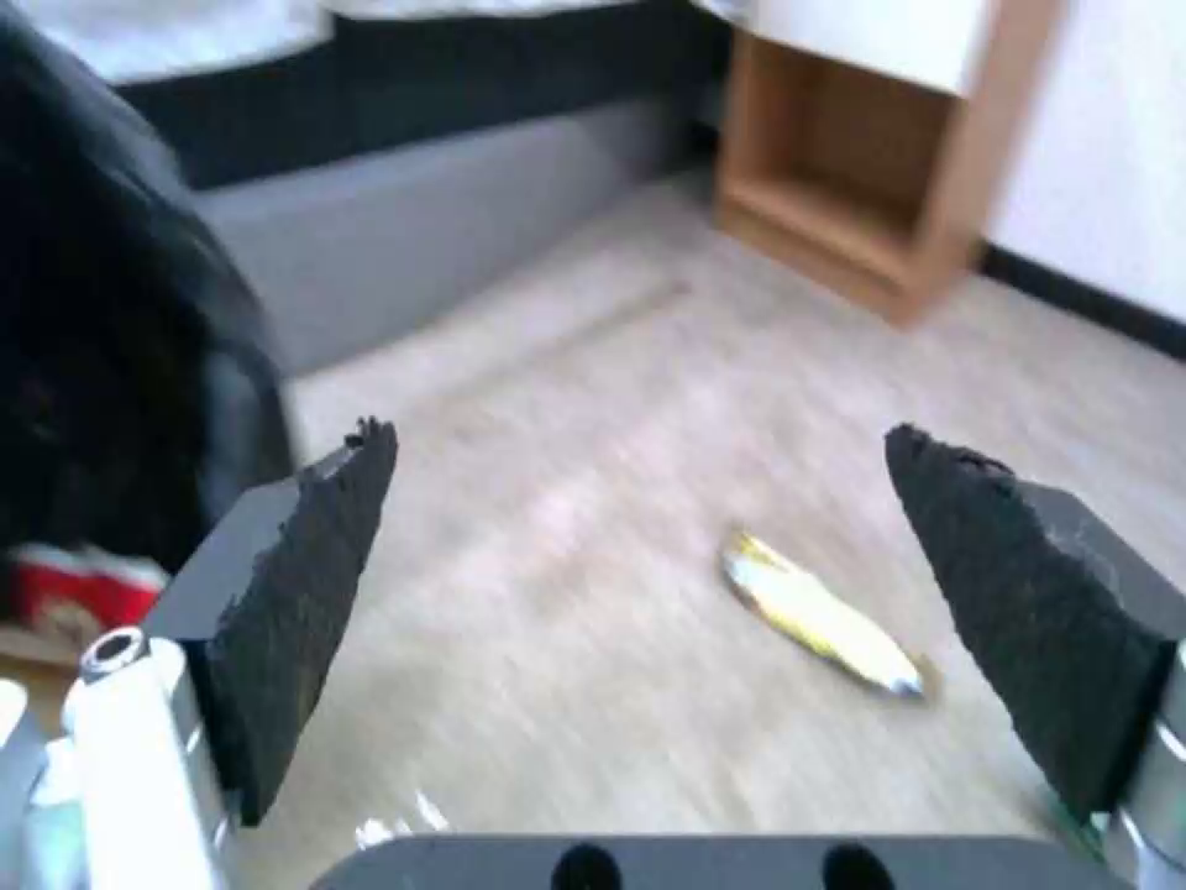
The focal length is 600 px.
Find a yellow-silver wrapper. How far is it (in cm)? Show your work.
Position in the image: (820, 613)
Edges: (803, 646), (838, 597)
Size in pixels = sqrt((838 - 803)**2 + (646 - 597)**2) = 60 px
Real size ~ 5.4 cm
Depth = focal length * real size / size in pixels = 600 * 5.4 / 60 = 54.0 cm
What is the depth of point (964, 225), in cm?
102.0
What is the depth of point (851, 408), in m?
0.84
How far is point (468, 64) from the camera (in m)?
0.80
